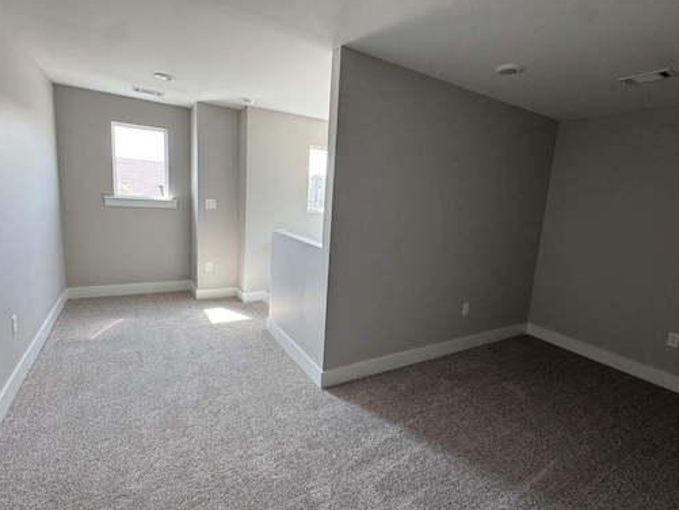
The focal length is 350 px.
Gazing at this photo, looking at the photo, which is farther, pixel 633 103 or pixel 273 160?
pixel 273 160

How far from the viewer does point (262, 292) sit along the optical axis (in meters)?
4.56

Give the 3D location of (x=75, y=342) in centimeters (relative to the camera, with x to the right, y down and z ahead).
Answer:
(-224, 75, 314)

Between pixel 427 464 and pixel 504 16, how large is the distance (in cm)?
232

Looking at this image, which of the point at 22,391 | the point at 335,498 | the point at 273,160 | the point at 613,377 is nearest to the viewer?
the point at 335,498

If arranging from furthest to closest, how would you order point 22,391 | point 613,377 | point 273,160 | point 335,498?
point 273,160 → point 613,377 → point 22,391 → point 335,498

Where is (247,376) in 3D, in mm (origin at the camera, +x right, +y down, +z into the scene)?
(-679, 911, 2686)

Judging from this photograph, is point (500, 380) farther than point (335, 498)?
Yes

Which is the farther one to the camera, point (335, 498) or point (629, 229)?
point (629, 229)

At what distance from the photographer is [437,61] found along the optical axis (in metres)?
2.30

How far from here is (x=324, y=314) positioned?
2.51 m

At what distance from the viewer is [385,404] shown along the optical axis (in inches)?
93.7

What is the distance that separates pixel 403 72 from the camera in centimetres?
246

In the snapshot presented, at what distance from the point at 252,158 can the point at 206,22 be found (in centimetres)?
214

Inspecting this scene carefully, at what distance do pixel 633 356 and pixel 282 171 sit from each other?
4078 millimetres

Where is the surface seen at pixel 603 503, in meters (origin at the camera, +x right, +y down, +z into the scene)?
(1.28, 1.20, 1.62)

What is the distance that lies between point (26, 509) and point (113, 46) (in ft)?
8.98

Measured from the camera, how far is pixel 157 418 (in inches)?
85.8

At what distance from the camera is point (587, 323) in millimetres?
3252

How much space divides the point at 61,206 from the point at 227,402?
10.4 feet

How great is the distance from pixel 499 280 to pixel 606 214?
43.8 inches

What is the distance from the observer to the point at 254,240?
4.40 metres

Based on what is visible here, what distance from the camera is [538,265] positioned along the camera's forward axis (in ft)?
12.0
